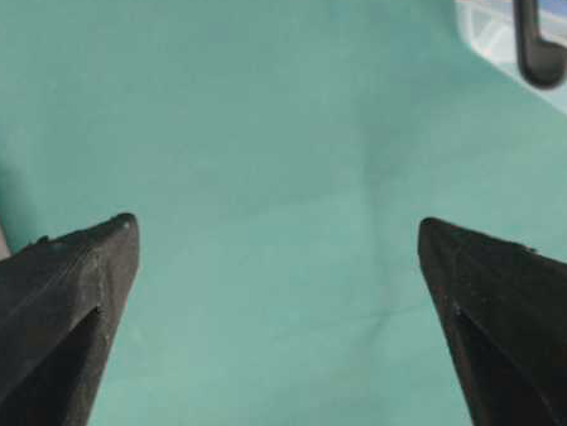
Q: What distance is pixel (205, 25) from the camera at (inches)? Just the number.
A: 15.3
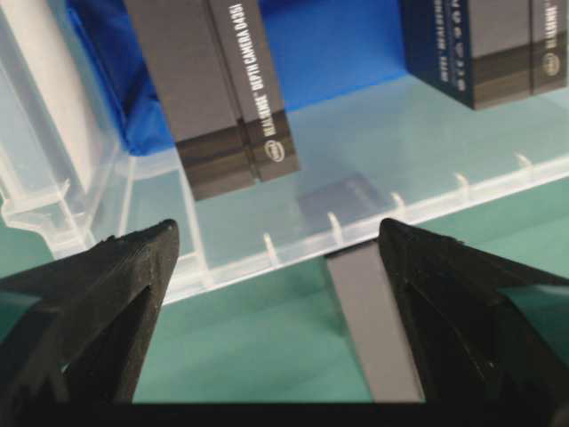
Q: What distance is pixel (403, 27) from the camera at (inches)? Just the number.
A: 13.6
